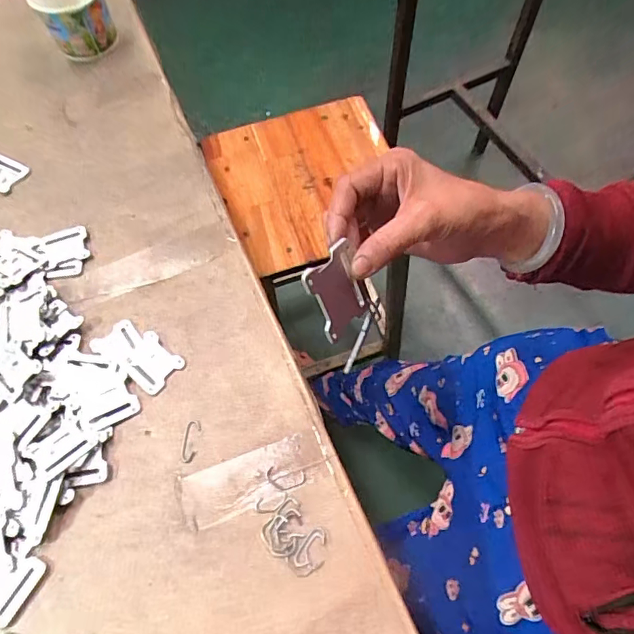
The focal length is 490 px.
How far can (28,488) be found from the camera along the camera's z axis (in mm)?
411

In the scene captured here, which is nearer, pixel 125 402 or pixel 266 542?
pixel 266 542

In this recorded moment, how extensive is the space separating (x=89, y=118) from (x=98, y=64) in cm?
8.9

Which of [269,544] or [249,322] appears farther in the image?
[249,322]

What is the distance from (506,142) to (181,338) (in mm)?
1670

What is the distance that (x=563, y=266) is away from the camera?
360 millimetres

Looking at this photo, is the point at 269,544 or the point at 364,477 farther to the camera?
the point at 364,477

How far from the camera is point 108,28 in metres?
0.622

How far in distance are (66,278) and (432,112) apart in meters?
1.198

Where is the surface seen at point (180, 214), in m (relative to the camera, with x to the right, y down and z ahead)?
(-0.153, -0.115, 0.545)

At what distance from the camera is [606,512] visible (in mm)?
344

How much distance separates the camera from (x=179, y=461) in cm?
43.5

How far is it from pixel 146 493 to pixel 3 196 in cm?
38.8

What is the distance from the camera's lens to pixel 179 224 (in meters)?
0.541

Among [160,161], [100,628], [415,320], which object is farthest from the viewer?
[415,320]

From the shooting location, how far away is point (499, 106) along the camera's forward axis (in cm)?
159.6

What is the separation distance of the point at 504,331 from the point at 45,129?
1229mm

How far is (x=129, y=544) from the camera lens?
0.405m

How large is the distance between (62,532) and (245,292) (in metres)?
0.265

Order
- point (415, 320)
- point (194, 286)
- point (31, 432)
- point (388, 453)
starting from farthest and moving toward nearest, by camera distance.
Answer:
point (415, 320) → point (388, 453) → point (194, 286) → point (31, 432)

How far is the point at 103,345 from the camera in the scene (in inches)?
18.83

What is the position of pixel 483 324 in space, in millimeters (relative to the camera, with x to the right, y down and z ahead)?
(477, 20, 1400)

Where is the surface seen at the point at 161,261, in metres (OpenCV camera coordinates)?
(-0.167, -0.059, 0.522)
